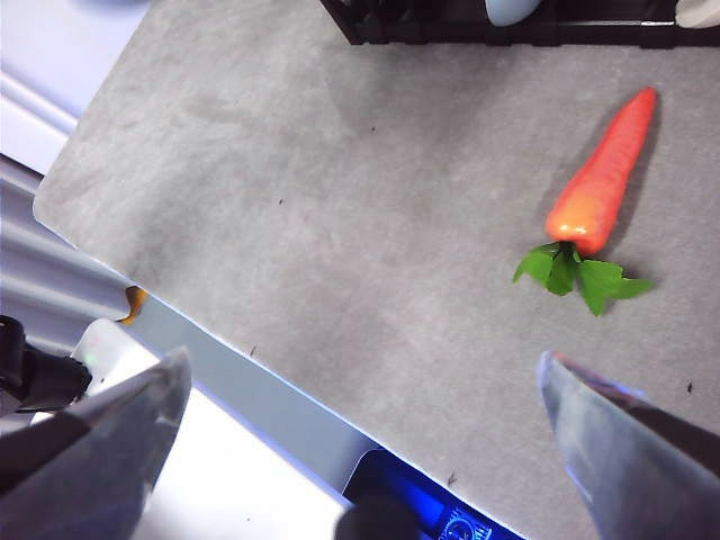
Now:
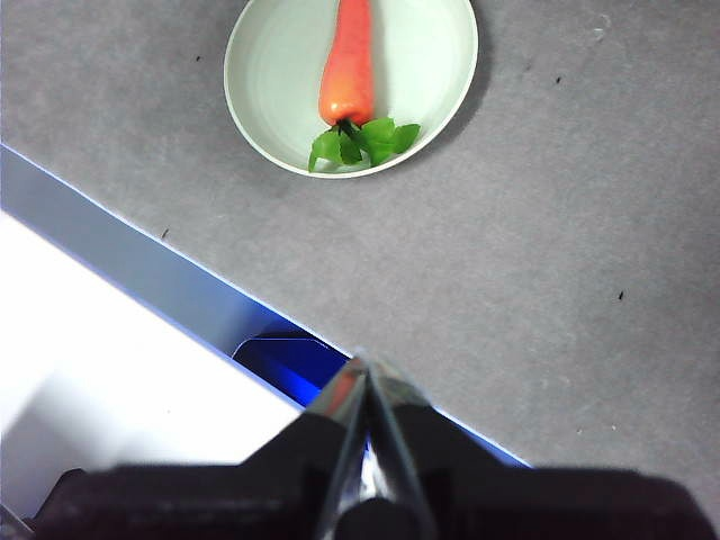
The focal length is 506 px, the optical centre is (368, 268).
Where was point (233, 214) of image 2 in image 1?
[307, 329]
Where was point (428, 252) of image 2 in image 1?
[481, 354]
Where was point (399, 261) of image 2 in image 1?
[454, 365]
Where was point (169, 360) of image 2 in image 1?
[252, 469]
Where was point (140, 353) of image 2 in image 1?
[229, 463]
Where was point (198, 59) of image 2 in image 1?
[282, 201]
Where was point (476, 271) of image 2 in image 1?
[532, 371]
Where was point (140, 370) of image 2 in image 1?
[229, 479]
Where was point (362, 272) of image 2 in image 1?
[420, 378]
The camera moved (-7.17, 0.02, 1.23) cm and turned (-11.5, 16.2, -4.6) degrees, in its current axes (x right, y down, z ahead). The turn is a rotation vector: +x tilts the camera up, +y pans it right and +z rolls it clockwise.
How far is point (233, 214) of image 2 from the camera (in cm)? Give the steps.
Same point in image 1: (307, 329)
Lens distortion: small
Without the rotation = (307, 329) rotated by (11.5, -16.2, 4.6) degrees = (152, 216)
Shift in x = 152 - 233 = -81 px
Pixels from centre = 152 - 368 = -216 px
Depth = (focal length * move right - pixels from centre * move ahead) / shift = (506 * (-7.17) - (-216) * 1.23) / (-81) = (-3628.02 - (-265.68)) / (-81) = -3362.34 / (-81) = 41.5 cm
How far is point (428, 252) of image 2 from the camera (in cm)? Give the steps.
Same point in image 1: (481, 354)
Lens distortion: small
Without the rotation = (481, 354) rotated by (11.5, -16.2, 4.6) degrees = (332, 253)
Shift in x = 332 - 428 = -96 px
Pixels from centre = 332 - 368 = -36 px
Depth = (focal length * move right - pixels from centre * move ahead) / shift = (506 * (-7.17) - (-36) * 1.23) / (-96) = (-3628.02 - (-44.28)) / (-96) = -3583.74 / (-96) = 37.3 cm
